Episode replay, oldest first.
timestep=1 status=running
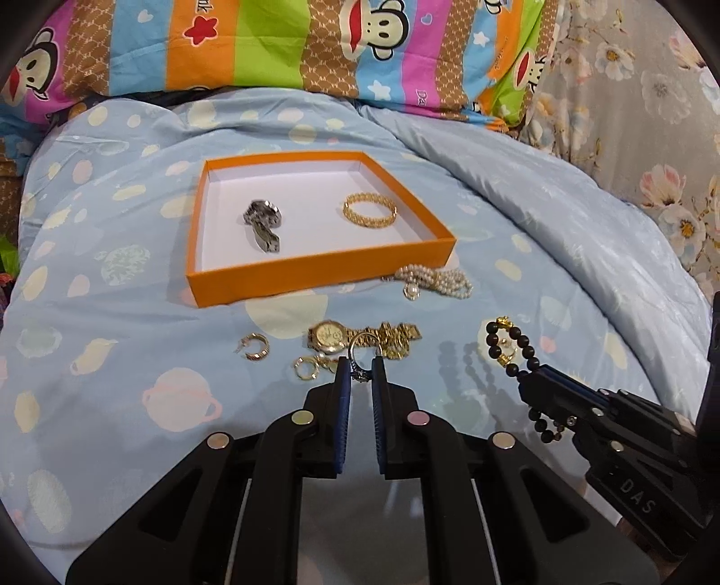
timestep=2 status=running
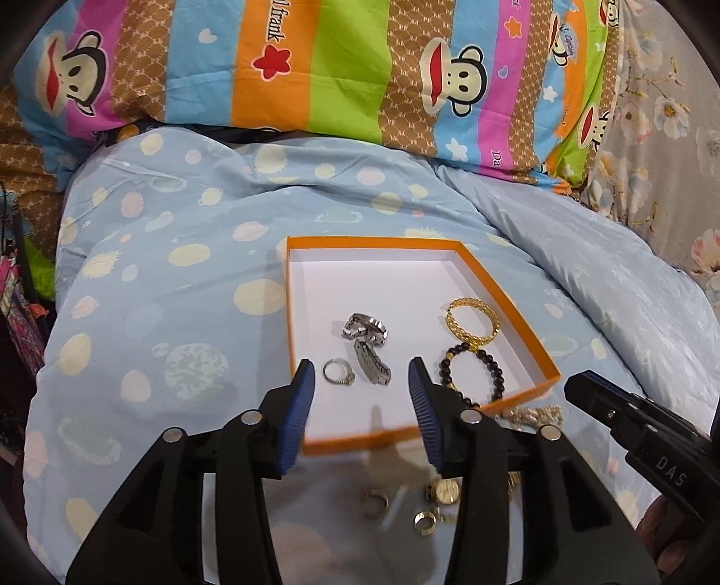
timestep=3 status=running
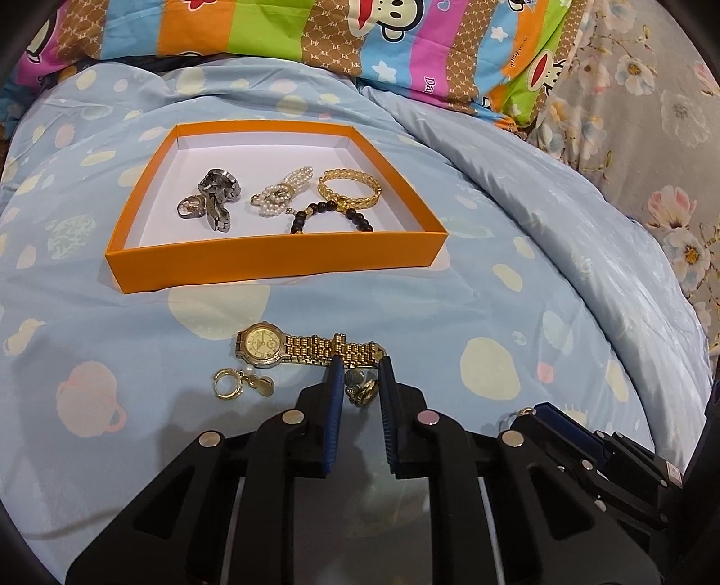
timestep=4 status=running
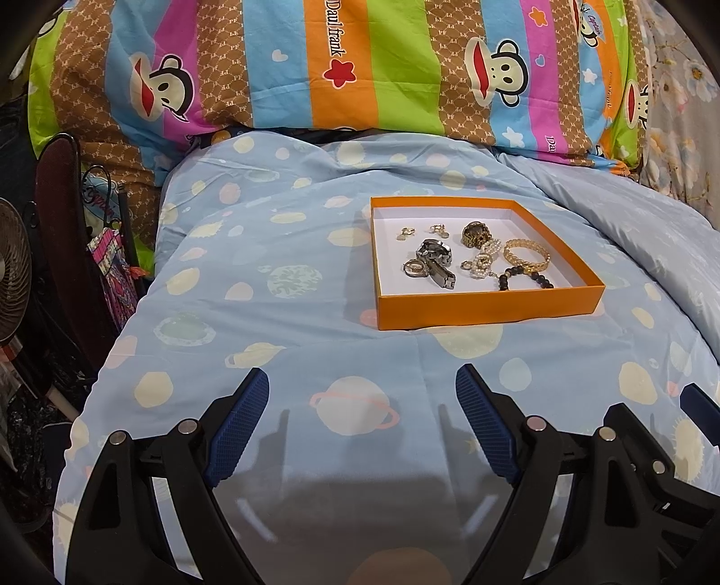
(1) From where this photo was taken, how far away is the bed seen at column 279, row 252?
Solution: 293 mm.
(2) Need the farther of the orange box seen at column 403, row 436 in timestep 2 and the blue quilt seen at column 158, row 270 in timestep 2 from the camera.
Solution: The blue quilt.
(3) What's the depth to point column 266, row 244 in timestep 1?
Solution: 209 mm.
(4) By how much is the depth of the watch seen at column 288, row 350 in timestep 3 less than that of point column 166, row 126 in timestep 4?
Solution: 249 mm.
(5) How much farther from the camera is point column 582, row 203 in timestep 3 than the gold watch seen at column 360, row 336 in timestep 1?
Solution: 327 mm.
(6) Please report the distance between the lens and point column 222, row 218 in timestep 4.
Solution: 399 mm.
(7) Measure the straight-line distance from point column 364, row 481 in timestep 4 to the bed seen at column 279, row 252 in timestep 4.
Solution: 242 mm.
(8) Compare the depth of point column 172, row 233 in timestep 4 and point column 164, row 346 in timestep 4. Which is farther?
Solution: Point column 172, row 233 in timestep 4.
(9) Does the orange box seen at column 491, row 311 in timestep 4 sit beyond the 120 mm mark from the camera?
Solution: Yes.
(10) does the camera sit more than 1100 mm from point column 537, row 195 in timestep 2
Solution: No.
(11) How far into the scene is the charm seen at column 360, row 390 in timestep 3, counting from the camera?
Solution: 123 mm.
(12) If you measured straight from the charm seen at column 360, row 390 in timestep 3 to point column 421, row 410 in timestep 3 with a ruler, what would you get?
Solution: 45 mm.
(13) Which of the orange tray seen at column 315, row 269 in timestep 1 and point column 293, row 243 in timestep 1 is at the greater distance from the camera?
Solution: Point column 293, row 243 in timestep 1.
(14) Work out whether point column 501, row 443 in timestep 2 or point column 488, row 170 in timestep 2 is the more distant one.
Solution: Point column 488, row 170 in timestep 2.
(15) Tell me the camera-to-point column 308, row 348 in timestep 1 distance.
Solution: 164 mm.
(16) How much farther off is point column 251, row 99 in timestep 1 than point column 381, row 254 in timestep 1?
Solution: 196 mm.
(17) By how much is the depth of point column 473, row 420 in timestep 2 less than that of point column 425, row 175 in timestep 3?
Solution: 243 mm.
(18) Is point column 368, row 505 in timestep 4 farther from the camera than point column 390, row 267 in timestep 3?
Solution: No.
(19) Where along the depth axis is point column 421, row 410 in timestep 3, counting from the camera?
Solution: 84 mm.
